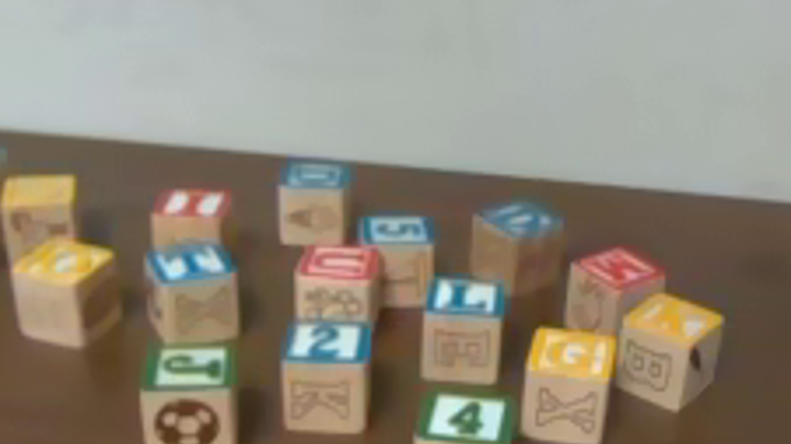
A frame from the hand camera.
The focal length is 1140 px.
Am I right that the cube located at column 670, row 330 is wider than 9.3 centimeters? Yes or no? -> no
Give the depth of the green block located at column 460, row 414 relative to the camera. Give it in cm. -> That's 37.7 centimeters.
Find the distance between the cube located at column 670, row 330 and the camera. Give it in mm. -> Maybe 431 millimeters.
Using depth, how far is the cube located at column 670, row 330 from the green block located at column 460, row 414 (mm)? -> Straight line: 99 millimeters.
